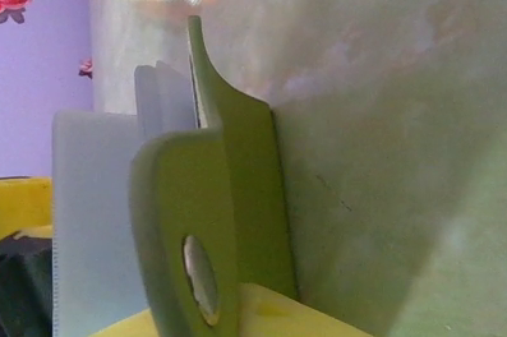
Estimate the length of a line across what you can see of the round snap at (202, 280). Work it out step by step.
Physical size: about 1.2 cm
Edges: (188, 235), (216, 323)
Size in the image = sqrt((216 - 188)^2 + (323 - 235)^2) = 92 px
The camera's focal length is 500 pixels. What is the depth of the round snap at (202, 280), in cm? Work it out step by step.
Depth = focal length * physical size / size in the image = 500 * 1.2 / 92 = 6.5 cm
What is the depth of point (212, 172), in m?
0.090
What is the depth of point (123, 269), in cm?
12.7
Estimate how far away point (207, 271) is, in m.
0.073
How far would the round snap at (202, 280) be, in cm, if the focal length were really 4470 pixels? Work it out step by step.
Depth = focal length * physical size / size in the image = 4470 * 1.2 / 92 = 58.3 cm
